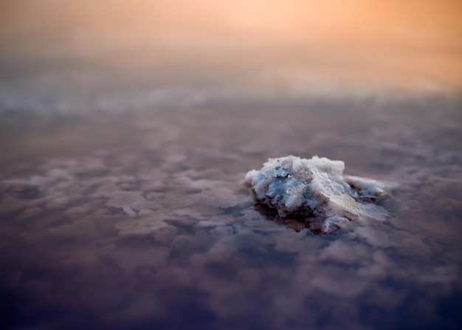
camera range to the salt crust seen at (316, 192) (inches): 17
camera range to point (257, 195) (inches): 18
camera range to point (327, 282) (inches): 14
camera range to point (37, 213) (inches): 18
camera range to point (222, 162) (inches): 22
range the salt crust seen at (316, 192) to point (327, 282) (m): 0.09
